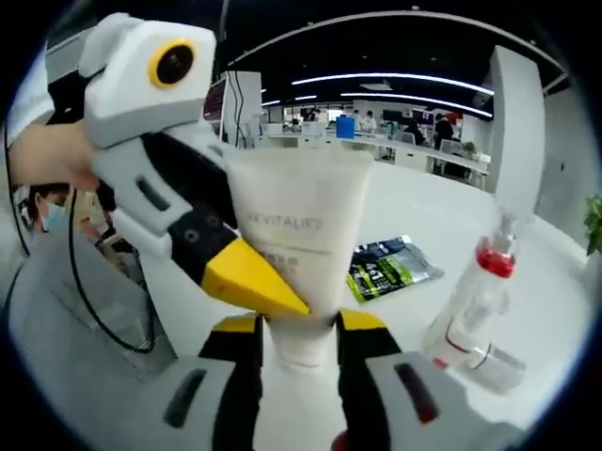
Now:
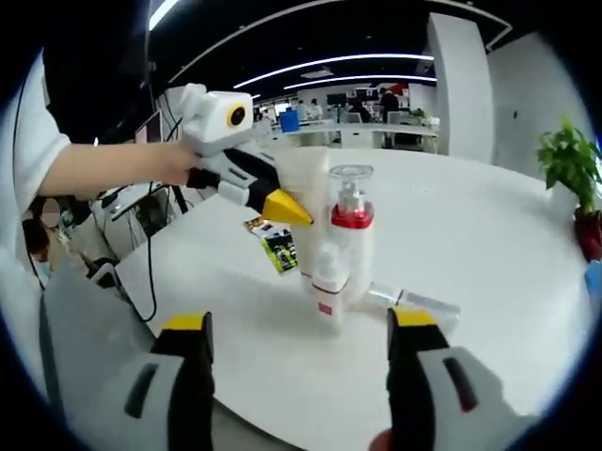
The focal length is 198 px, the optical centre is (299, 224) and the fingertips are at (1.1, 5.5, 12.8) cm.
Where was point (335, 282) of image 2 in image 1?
[475, 340]
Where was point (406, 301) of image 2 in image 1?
[494, 356]
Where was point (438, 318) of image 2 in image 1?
[511, 374]
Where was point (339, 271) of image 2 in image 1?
[484, 326]
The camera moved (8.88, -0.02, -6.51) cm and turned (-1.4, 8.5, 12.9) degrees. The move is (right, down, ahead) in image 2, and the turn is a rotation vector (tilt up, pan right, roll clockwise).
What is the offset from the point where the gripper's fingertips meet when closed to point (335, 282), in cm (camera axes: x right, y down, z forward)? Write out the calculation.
Same point in image 1: (475, 340)
Lens distortion: too large to triangulate
Estimated depth ≈ 15.5 cm
Right of the camera ≈ 2.9 cm
Down from the camera ≈ 4.7 cm
From the fingertips = (right, down, depth) − fingertips = (2.9, 4.7, 15.5) − (1.1, 5.5, 12.8) = (1.8, -0.8, 2.7) cm
Would closing now pinch that exact spot? no
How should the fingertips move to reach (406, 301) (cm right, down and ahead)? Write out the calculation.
Same point in image 1: (494, 356)
Lens distortion: too large to triangulate
Estimated depth ≈ 18.5 cm
Right of the camera ≈ 11.9 cm
Down from the camera ≈ 8.6 cm
From the fingertips = (right, down, depth) − fingertips = (11.9, 8.6, 18.5) − (1.1, 5.5, 12.8) = (10.8, 3.1, 5.7) cm
Would closing now pinch that exact spot? no
